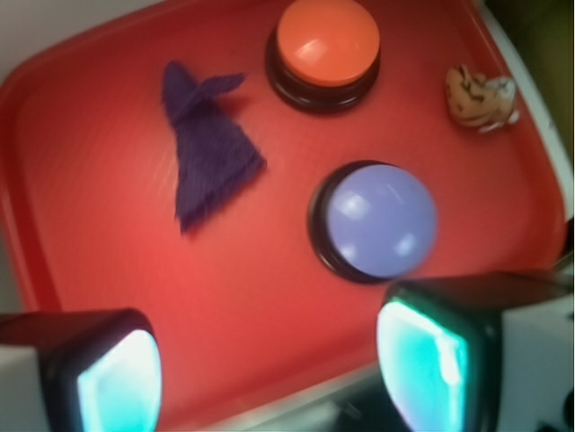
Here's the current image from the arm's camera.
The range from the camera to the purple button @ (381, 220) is seven inches.
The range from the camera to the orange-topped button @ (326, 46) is seven inches.
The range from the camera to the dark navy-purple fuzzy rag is eight inches.
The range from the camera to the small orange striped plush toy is eight inches.
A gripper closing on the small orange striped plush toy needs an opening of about two inches.
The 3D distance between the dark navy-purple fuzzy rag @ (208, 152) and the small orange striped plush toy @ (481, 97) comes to eight inches.
